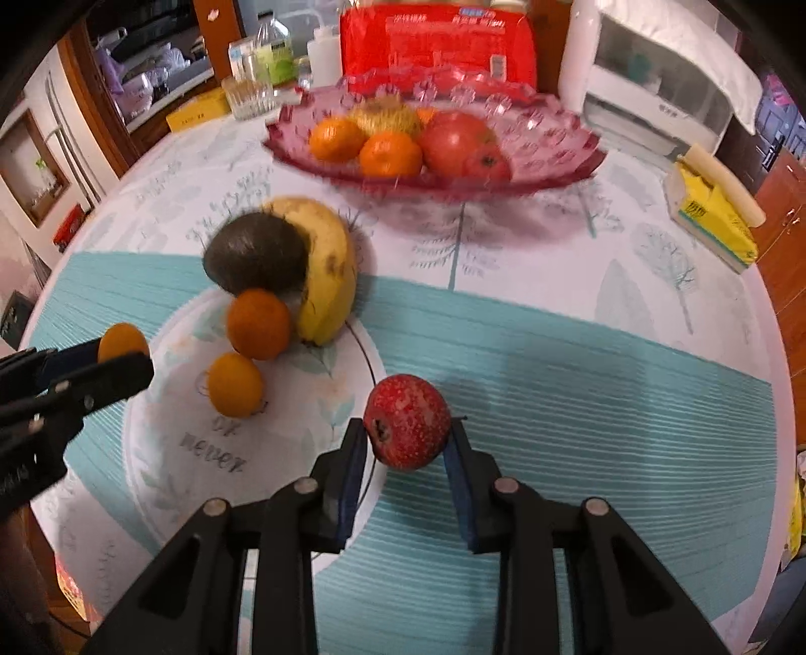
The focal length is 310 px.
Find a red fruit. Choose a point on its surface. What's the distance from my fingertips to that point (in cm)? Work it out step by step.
Where the fingertips would meet: pixel (406, 431), depth ~ 12.9 cm
Red fruit: pixel (407, 417), depth ~ 9.9 cm
Ahead = object depth - fingertip depth = 9.9 - 12.9 = -3.0 cm
Right of the fingertips ~ 0.0 cm
Down from the fingertips ~ -1.3 cm
Distance = sqrt(ahead**2 + right**2 + down**2) = sqrt((-3.0)**2 + 0.0**2 + (-1.3)**2) = 3.3 cm
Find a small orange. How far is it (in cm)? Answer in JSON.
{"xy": [387, 153], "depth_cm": 18.4}
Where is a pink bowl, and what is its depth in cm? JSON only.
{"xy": [544, 139], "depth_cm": 21.8}
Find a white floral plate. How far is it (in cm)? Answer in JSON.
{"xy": [186, 456], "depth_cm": 14.7}
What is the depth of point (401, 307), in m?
0.18
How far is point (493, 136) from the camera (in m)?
0.19
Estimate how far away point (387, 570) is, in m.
0.12
